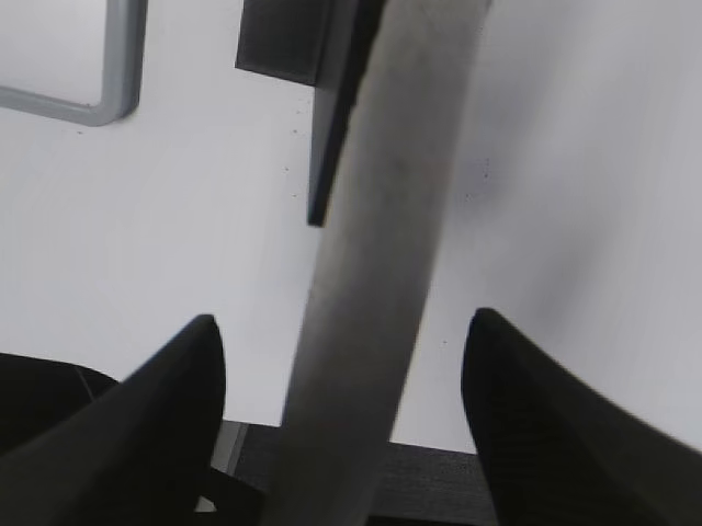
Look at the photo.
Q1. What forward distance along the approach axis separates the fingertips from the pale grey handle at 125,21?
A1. The approach-axis offset between the TCP and the pale grey handle at 125,21 is 0.106m.

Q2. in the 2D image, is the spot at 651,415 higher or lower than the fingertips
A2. In the 2D image, the spot at 651,415 appears lower than the fingertips.

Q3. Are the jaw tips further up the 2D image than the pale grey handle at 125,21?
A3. No.

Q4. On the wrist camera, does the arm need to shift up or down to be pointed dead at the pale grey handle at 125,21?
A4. To point straight at the pale grey handle at 125,21, the robot's hand shifts in its camera picture up.

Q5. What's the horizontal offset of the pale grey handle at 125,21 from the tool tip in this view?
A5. I need to move sideways to line up with the pale grey handle at 125,21, and the move is 0.075m left.

